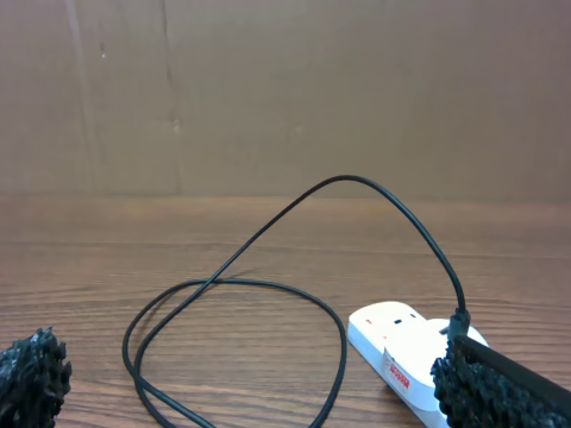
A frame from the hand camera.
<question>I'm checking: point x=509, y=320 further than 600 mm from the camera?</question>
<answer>No.</answer>
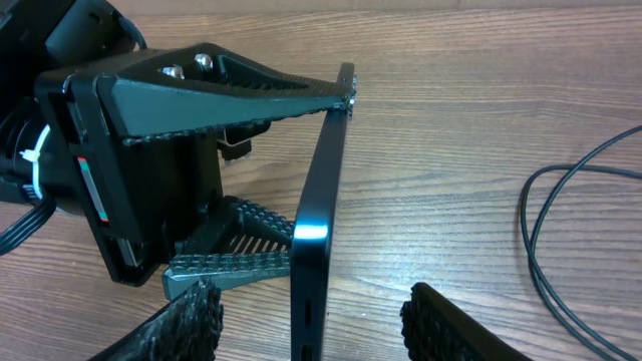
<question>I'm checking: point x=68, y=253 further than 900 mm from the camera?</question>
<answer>No.</answer>
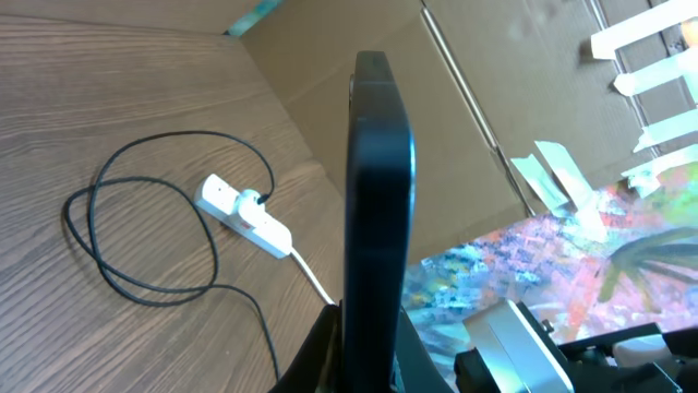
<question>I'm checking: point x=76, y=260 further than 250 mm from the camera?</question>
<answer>Yes.</answer>
